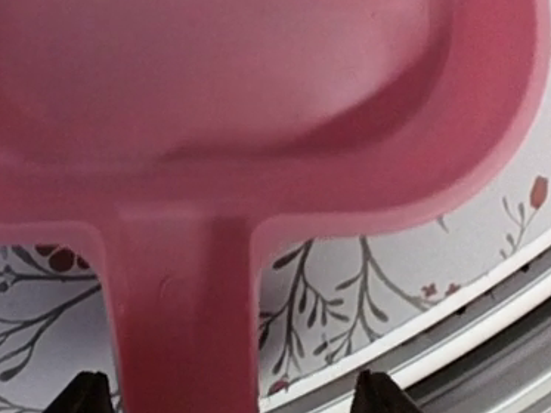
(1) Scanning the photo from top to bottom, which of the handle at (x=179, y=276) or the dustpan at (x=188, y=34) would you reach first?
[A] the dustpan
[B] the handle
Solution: [A] the dustpan
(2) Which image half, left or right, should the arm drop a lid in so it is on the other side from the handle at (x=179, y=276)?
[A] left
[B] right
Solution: [B] right
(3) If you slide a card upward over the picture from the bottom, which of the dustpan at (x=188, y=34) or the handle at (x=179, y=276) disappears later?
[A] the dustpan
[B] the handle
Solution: [A] the dustpan
